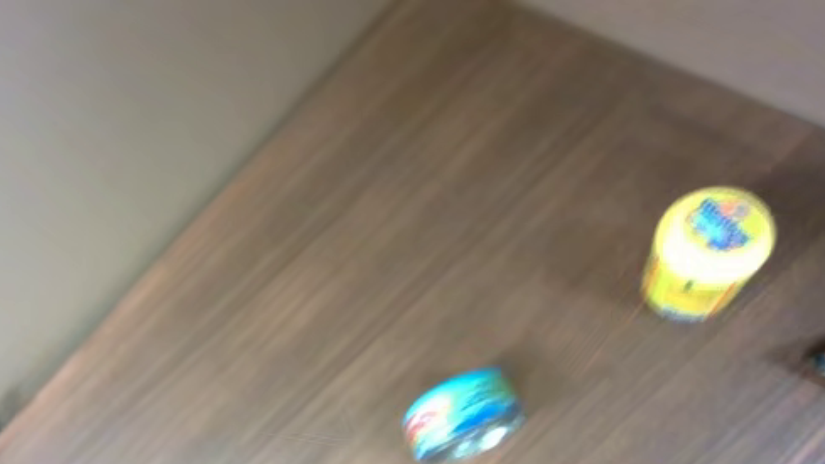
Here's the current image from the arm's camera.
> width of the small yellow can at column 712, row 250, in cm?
5.8
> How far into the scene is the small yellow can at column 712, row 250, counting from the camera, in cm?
30.9
